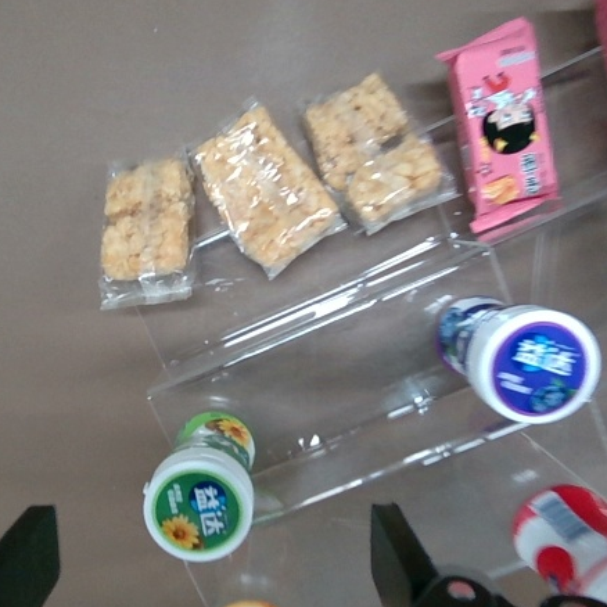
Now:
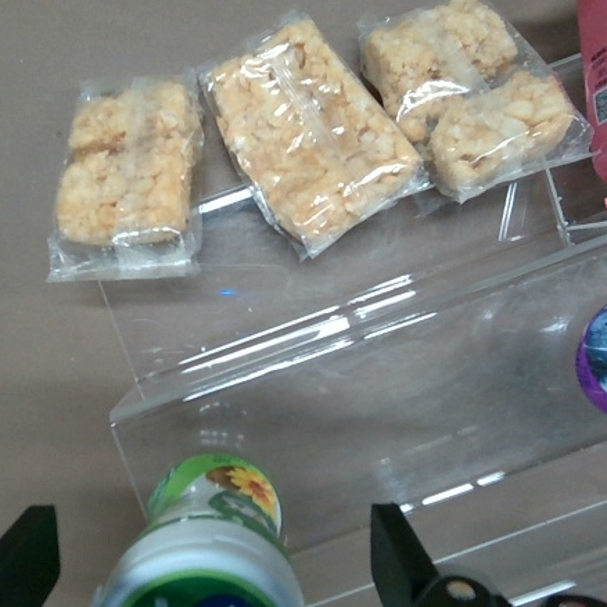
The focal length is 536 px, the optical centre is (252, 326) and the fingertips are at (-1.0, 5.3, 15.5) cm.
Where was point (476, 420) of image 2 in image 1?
[381, 379]
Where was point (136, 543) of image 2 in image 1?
[164, 460]
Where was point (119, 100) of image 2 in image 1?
[136, 176]
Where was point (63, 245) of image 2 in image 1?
[108, 285]
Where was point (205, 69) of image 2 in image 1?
[193, 147]
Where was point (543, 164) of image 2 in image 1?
[425, 204]
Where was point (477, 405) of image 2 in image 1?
[382, 369]
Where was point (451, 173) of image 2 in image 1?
[360, 216]
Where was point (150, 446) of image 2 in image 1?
[174, 409]
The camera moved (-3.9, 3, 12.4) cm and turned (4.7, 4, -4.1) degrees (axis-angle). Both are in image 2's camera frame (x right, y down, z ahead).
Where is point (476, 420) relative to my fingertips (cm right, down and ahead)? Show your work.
Match in image 1: (381, 379)
Lens distortion: small
Without the rotation = (381, 379) rotated by (-4.7, -4, 4.1) degrees = (338, 431)
Parallax in x = 338 - 476 = -138 px
Pixels from centre = 338 - 252 = 86 px
Depth = (focal length × move right - pixels from centre × move ahead) / parallax = (536 × (-3.9) - 86 × 12.4) / (-138) = (-2090.4 - 1066.4) / (-138) = -3156.8 / (-138) = 22.9 cm
Right of the camera = (x - centre x) × depth / focal length = (476 - 252) × 22.9 / 536 = 9.6 cm
Down from the camera = (y - centre y) × depth / focal length = (420 - 326) × 22.9 / 536 = 4.0 cm
Offset = (right, down, depth) - fingertips = (9.6, 4.0, 22.9) - (-1.0, 5.3, 15.5) = (10.6, -1.3, 7.4) cm
Between the fingers? no
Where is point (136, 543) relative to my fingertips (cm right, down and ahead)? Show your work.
Match in image 1: (164, 460)
Lens distortion: small
Without the rotation = (164, 460) rotated by (-4.7, -4, 4.1) degrees = (111, 502)
Parallax in y = 502 - 543 = -41 px
Pixels from centre = 502 - 326 = 176 px
Depth = (focal length × move down - pixels from centre × move ahead) / parallax = (536 × 3 - 176 × 12.4) / (-41) = (1608 - 2182.4) / (-41) = -574.4 / (-41) = 14.0 cm
Right of the camera = (x - centre x) × depth / focal length = (136 - 252) × 14.0 / 536 = -3.0 cm
Down from the camera = (y - centre y) × depth / focal length = (543 - 326) × 14.0 / 536 = 5.7 cm
Offset = (right, down, depth) - fingertips = (-3.0, 5.7, 14.0) - (-1.0, 5.3, 15.5) = (-2.0, 0.4, -1.5) cm
Between the fingers? maybe
